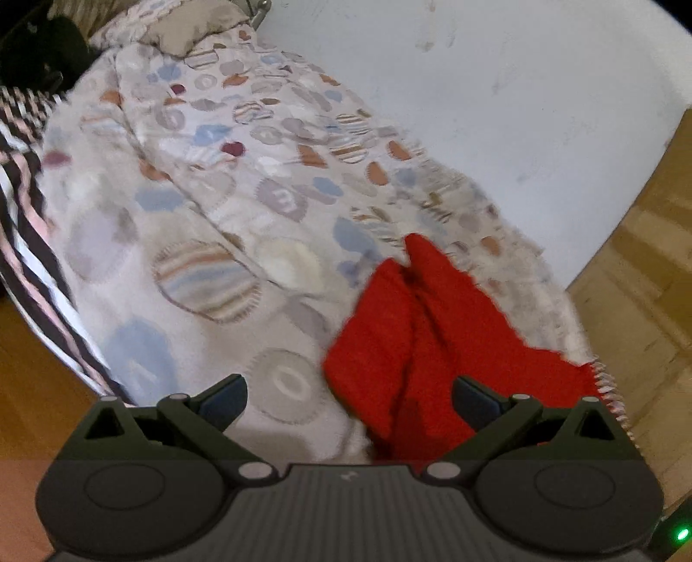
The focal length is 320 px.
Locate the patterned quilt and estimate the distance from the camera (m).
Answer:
[277,202], 0.297 m

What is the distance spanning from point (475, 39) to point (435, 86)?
0.348 meters

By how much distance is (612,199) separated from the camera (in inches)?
46.17

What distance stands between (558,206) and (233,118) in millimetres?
1501

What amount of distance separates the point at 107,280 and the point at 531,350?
1.428 feet

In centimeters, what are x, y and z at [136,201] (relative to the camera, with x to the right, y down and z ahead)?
(-17.5, -8.1, 21.2)

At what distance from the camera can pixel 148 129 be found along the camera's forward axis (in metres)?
0.339

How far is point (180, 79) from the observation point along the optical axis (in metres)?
0.467

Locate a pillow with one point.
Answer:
(190, 26)

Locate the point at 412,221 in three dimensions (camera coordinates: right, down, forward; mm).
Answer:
(103, -130, 509)

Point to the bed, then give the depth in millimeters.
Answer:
[181, 215], 230 millimeters

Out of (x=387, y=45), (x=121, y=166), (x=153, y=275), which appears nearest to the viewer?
(x=153, y=275)

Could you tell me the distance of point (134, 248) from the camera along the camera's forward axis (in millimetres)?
182

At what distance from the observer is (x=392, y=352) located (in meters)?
0.224

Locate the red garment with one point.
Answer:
(432, 341)

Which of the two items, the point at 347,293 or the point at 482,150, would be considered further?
the point at 482,150

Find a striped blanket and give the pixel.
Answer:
(26, 207)

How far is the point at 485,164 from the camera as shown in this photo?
1.318m

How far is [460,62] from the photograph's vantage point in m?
1.125

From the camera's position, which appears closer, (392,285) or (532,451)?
(532,451)

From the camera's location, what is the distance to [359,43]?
118.8cm
